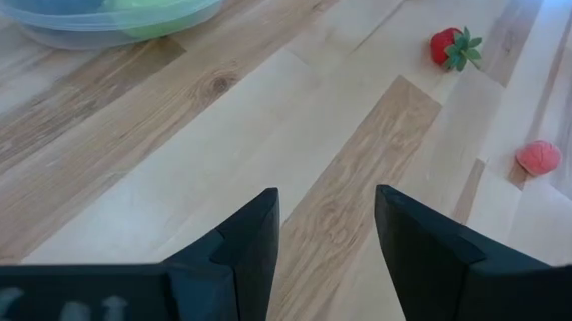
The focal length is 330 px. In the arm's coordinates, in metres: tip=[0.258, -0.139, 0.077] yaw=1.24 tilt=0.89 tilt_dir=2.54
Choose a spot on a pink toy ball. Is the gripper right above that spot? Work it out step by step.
Pink toy ball: pixel (538, 156)
Spot straight below the gripper: (265, 249)
Error right in the picture ≈ 0.211 m
Error up in the picture ≈ 0.078 m
Picture right, in the arm's axes = (cos(yaw), sin(yaw)) = (cos(1.24), sin(1.24)) = (0.325, 0.946)
Picture up, in the arm's axes = (-sin(yaw), cos(yaw)) = (-0.946, 0.325)
Move = error right · picture right + error up · picture up = 0.211 · (0.325, 0.946) + 0.078 · (-0.946, 0.325) = (-0.005, 0.225) m
New position = tip + move = (0.258, -0.139) + (-0.005, 0.225) = (0.253, 0.086) m
Distance to move = √((-0.005)² + 0.225²) = 0.225 m
Lined up (within 0.02 m)? 0.225 ≥ 0.02, so no
